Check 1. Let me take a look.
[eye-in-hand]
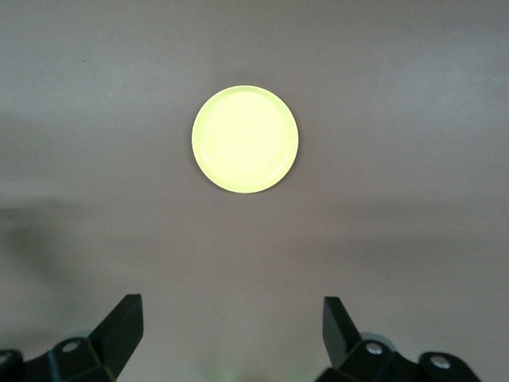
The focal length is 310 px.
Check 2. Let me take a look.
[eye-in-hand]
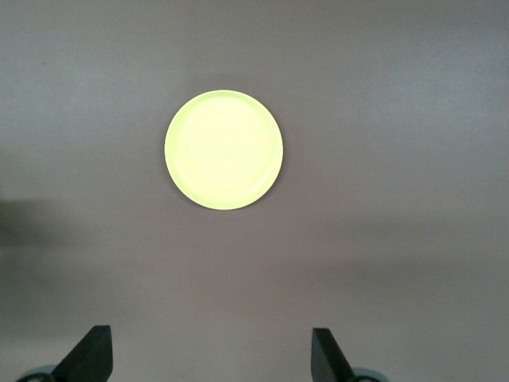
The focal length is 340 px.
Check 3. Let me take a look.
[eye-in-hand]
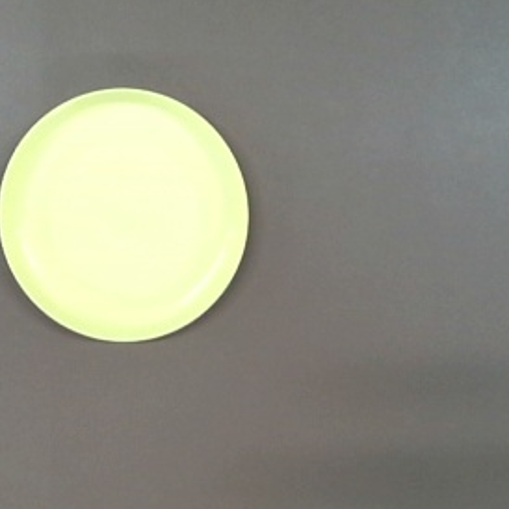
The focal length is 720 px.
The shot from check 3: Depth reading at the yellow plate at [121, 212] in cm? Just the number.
54
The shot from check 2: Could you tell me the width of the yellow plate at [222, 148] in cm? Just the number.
19
